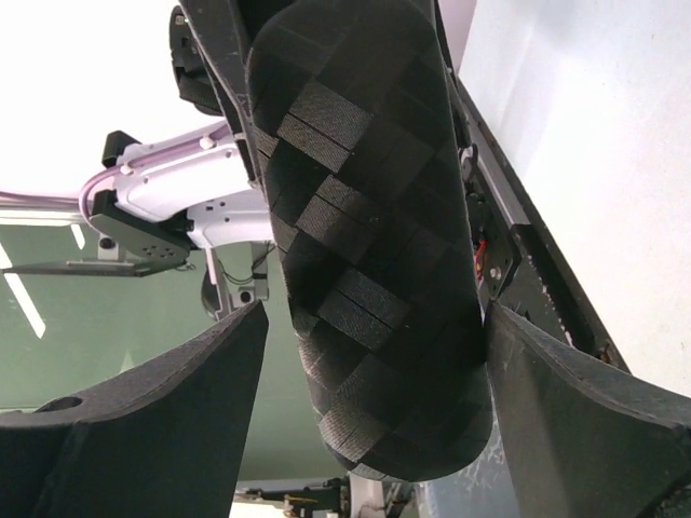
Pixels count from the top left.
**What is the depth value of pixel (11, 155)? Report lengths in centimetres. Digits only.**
81.0

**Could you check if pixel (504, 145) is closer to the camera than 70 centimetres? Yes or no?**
Yes

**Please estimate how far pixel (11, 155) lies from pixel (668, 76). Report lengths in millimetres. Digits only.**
930

